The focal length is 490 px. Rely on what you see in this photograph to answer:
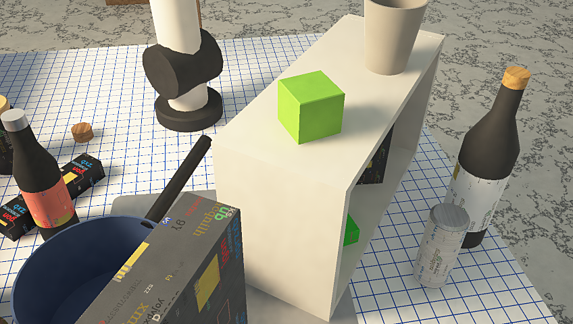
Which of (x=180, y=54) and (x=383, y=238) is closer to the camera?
(x=383, y=238)

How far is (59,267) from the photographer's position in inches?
26.04

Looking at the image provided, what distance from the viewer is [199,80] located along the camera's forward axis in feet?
3.147

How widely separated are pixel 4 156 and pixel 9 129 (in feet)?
0.852

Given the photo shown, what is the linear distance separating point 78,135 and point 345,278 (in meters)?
0.600

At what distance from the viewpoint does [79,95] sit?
3.618ft

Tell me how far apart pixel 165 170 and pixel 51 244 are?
0.995ft

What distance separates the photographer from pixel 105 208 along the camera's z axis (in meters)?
0.834

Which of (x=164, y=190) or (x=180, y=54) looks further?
(x=180, y=54)

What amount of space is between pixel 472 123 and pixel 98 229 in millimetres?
2267

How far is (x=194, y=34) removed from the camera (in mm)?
915

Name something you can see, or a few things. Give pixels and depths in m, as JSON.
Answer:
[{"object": "bottle", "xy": [488, 158], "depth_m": 0.662}, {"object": "can", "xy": [440, 244], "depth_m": 0.656}, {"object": "cylinder", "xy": [82, 132], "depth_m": 0.958}, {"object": "block", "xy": [310, 106], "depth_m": 0.541}]

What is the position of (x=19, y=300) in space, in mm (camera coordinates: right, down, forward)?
(-321, 166, 584)

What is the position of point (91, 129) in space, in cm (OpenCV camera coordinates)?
(-39.2, -6.6, 97.6)

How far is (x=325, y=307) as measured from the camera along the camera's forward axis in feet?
2.159

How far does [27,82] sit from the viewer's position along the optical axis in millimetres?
1141

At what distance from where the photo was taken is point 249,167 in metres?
0.564
